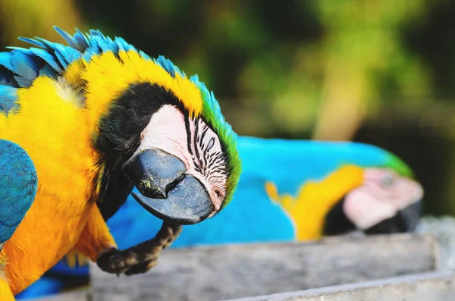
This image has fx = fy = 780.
i need the depth for the blurred macaw in background near x=285, y=200
I need it in centimeters.
roughly 83.8 cm
